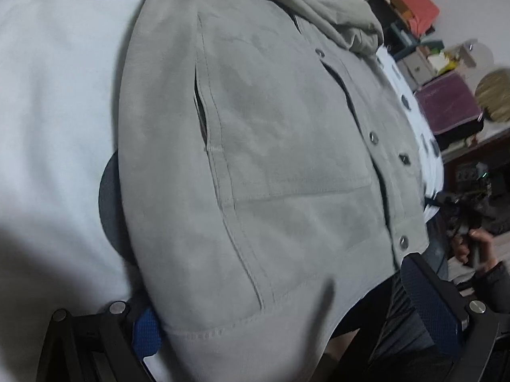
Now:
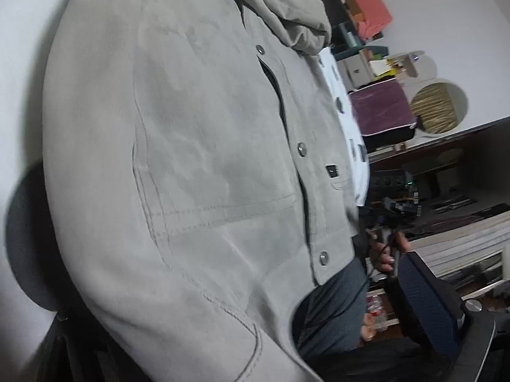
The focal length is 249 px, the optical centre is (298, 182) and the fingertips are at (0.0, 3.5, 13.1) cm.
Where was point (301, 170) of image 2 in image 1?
[375, 156]
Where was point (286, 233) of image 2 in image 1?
[366, 213]
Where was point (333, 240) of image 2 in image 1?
[411, 225]
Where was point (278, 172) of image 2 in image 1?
[353, 154]
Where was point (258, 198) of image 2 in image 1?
[335, 175]
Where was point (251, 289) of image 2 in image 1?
[332, 259]
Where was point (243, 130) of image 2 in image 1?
[316, 115]
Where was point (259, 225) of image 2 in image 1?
[338, 200]
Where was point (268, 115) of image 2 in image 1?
[337, 105]
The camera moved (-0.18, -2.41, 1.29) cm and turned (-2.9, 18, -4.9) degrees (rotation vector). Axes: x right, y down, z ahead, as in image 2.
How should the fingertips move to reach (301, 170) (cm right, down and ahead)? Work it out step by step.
In image 1: (375, 156)
Lens distortion: small
With the camera's turn undone = (375, 156) rotated by (2.9, -18, 4.9) degrees = (297, 148)
Shift in y = 148 − 170 = -22 px
Pixels from centre = 148 − 182 = -34 px
Depth = (focal length × move down − pixels from centre × move ahead) ÷ shift = (249 × (-2.41) − (-34) × 1.29) ÷ (-22) = (-600.09 − (-43.86)) ÷ (-22) = -556.23 ÷ (-22) = 25.3 cm
Right of the camera = (x − centre x) × depth ÷ focal length = (301 − 298) × 25.3 ÷ 249 = 0.3 cm
Down from the camera = (y − centre y) × depth ÷ focal length = (170 − 182) × 25.3 ÷ 249 = -1.2 cm
From the fingertips = (right, down, depth) − fingertips = (0.3, -1.2, 25.3) − (0.0, 3.5, 13.1) = (0.3, -4.7, 12.2) cm
Between the fingers? no
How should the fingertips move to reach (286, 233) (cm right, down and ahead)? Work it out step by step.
In image 1: (366, 213)
Lens distortion: small
With the camera's turn undone = (366, 213) rotated by (2.9, -18, 4.9) degrees = (284, 202)
Shift in y = 202 − 233 = -31 px
Pixels from centre = 202 − 182 = 20 px
Depth = (focal length × move down − pixels from centre × move ahead) ÷ shift = (249 × (-2.41) − 20 × 1.29) ÷ (-31) = (-600.09 − 25.8) ÷ (-31) = -625.89 ÷ (-31) = 20.2 cm
Right of the camera = (x − centre x) × depth ÷ focal length = (286 − 298) × 20.2 ÷ 249 = -1.0 cm
Down from the camera = (y − centre y) × depth ÷ focal length = (233 − 182) × 20.2 ÷ 249 = 4.1 cm
From the fingertips = (right, down, depth) − fingertips = (-1.0, 4.1, 20.2) − (0.0, 3.5, 13.1) = (-1.0, 0.6, 7.1) cm
Between the fingers? no
